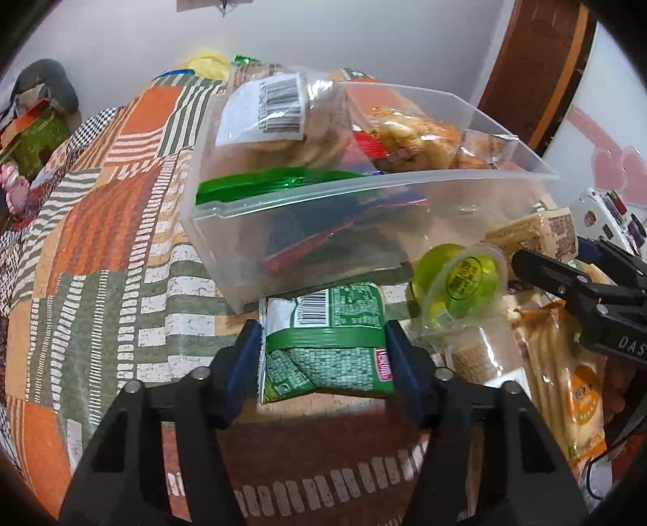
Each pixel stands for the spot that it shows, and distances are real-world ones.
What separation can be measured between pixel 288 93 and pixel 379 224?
0.226 ft

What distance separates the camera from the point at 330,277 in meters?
0.14

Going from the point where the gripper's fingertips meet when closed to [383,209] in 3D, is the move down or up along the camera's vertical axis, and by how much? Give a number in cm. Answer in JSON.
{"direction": "up", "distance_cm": 5.7}

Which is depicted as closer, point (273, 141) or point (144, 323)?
point (273, 141)

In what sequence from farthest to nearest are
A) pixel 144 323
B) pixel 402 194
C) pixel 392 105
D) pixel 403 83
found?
pixel 403 83 > pixel 392 105 > pixel 144 323 > pixel 402 194

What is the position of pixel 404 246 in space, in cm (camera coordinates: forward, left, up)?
(13.7, -4.6, 0.9)

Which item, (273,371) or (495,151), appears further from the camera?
(495,151)

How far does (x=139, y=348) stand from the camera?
123mm

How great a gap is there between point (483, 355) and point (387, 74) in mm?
1844

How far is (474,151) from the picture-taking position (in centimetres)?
15.0

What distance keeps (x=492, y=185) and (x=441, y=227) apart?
0.04m

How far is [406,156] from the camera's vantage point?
0.13m

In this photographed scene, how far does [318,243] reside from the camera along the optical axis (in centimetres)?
10.9

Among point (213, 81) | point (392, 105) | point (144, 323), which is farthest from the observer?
point (213, 81)

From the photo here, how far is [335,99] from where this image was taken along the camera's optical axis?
0.09 meters

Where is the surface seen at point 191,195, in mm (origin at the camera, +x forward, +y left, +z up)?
(78, 48, 24)

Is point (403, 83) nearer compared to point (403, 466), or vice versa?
point (403, 466)

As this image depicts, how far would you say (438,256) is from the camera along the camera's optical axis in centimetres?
12.1

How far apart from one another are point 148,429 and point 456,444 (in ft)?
0.28

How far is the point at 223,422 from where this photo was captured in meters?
0.06

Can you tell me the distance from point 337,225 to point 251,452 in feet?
0.36

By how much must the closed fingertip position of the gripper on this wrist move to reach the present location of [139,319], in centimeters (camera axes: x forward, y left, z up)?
(0.4, 12.8, -0.5)

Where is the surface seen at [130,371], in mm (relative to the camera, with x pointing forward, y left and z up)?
(113, 126, -71)

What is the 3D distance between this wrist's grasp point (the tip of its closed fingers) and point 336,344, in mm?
31

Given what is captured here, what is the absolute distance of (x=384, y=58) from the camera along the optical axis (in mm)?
1194

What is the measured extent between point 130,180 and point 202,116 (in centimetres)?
22.5

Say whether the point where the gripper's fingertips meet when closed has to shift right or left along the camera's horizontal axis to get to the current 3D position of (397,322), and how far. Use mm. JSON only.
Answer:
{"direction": "right", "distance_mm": 33}
